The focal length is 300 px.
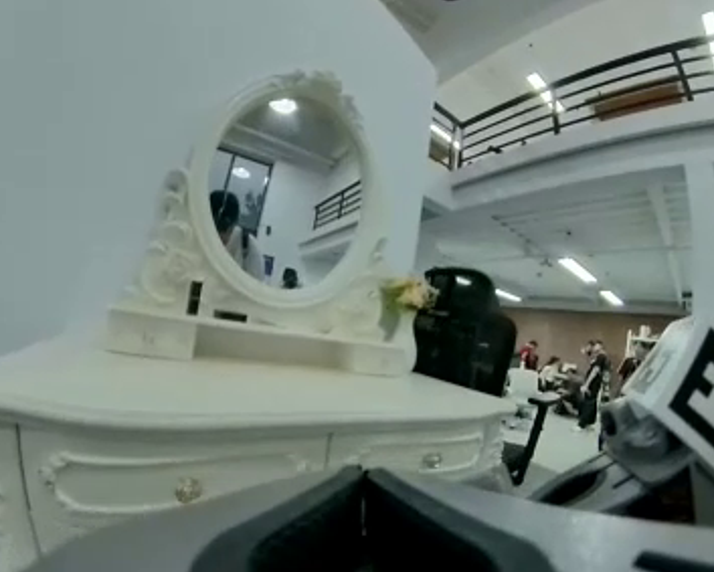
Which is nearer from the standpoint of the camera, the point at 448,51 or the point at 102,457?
the point at 102,457

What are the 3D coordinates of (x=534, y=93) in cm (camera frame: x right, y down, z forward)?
(186.6, -211.3, 275.4)

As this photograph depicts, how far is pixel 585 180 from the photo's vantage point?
215.8cm

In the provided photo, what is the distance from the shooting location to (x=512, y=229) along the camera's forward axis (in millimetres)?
3857

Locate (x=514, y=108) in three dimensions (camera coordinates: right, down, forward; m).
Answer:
(1.816, -2.139, 3.133)

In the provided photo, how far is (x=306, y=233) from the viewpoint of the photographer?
0.88m

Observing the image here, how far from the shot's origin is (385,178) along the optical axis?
3.199ft

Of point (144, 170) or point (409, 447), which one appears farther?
point (144, 170)

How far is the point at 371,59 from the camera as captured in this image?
3.183ft

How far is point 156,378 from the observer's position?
1.311 feet

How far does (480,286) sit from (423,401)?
1.850ft

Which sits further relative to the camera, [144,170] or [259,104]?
[259,104]

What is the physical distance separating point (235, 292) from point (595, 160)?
285.1 cm

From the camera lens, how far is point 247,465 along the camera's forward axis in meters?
0.35

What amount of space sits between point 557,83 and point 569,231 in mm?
1801

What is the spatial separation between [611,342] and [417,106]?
19.784 ft

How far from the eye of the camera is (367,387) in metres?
0.62
